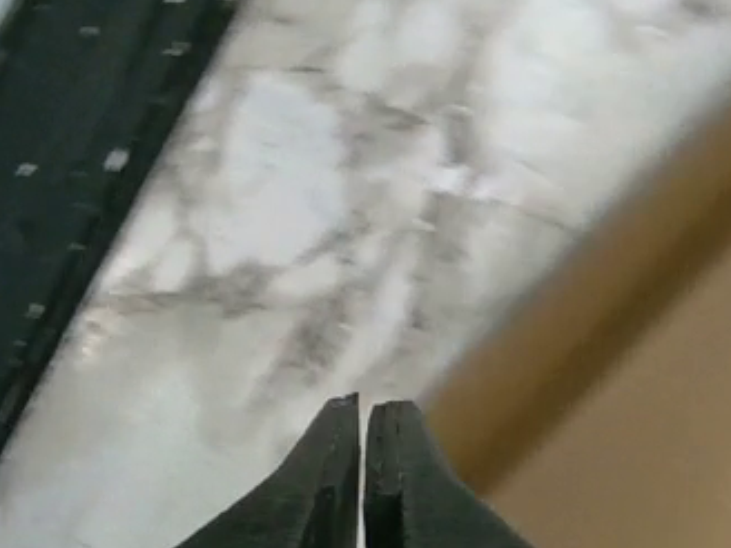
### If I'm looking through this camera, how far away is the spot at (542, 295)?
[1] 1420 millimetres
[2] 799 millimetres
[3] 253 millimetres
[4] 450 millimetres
[3]

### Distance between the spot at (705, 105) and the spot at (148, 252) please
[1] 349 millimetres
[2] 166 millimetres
[2]

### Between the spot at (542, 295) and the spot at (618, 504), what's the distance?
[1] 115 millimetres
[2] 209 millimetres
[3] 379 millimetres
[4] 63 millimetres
[4]

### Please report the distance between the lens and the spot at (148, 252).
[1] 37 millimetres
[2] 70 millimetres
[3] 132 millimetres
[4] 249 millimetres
[4]

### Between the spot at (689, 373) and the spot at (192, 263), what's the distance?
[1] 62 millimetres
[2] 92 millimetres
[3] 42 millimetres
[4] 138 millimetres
[4]

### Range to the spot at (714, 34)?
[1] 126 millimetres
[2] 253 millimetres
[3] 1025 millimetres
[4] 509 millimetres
[2]

